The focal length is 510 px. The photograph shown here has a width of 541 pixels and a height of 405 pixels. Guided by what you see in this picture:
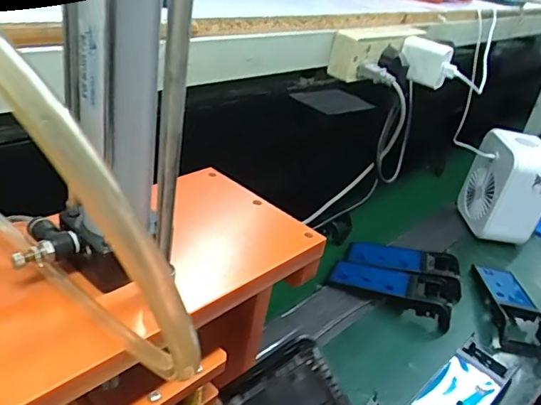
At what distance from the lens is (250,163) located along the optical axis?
1.994 metres

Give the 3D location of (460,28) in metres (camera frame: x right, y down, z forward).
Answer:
(0.355, -0.325, 0.949)

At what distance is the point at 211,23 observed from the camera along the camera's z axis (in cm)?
45.1

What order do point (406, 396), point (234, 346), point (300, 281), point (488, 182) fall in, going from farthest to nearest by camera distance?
point (488, 182)
point (406, 396)
point (234, 346)
point (300, 281)

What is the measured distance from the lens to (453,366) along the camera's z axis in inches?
28.81

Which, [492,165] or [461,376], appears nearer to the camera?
[461,376]

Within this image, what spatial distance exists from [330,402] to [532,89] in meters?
2.143

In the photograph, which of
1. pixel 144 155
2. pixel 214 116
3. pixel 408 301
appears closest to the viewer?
pixel 144 155

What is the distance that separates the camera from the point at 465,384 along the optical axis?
0.708 meters

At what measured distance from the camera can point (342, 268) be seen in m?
0.950

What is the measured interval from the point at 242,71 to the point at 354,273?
0.548 metres

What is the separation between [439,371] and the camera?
2.408 feet

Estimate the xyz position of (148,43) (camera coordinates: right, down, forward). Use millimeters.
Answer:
(-54, -71, 227)

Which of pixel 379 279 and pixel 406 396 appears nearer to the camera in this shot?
pixel 406 396

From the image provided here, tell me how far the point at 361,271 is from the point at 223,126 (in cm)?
118.9

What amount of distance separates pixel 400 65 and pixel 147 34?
468 mm

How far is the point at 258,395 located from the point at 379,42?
449mm

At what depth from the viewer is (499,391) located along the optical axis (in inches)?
28.38

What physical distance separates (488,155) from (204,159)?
104.4 centimetres

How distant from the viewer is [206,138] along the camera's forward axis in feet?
6.498

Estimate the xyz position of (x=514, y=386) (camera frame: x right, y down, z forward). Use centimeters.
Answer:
(37.1, 28.1, 77.6)

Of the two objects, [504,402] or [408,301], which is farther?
[408,301]

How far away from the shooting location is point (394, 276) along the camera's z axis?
93.7cm
